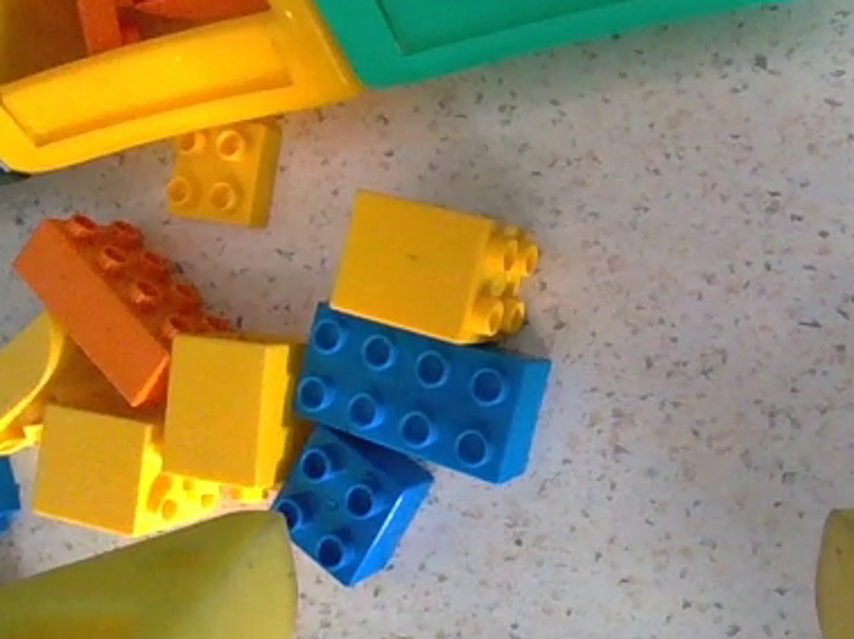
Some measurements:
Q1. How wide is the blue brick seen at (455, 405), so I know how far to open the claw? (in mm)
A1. Around 29 millimeters, I'd say.

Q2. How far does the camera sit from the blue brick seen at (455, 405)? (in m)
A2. Looks like 0.226 meters.

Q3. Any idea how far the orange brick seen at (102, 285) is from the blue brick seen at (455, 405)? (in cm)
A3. About 11.1 centimeters, straight-line.

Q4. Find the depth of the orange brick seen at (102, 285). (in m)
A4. About 0.252 meters from the camera.

